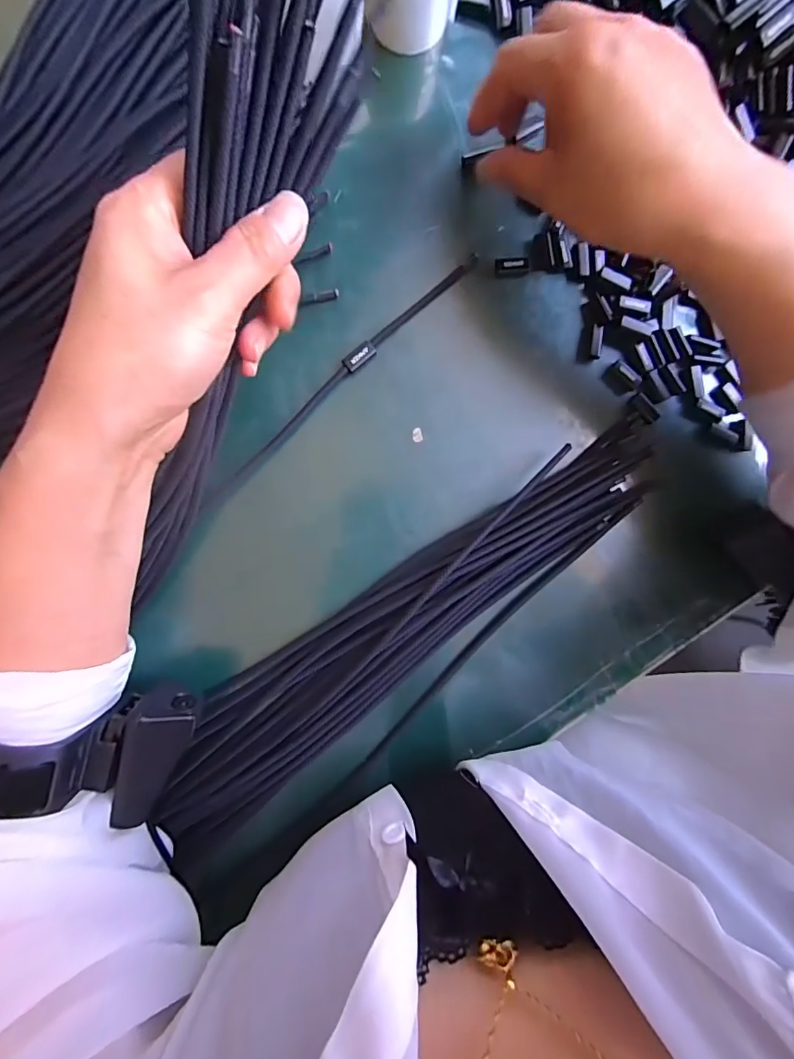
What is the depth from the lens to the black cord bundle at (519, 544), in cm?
26.2
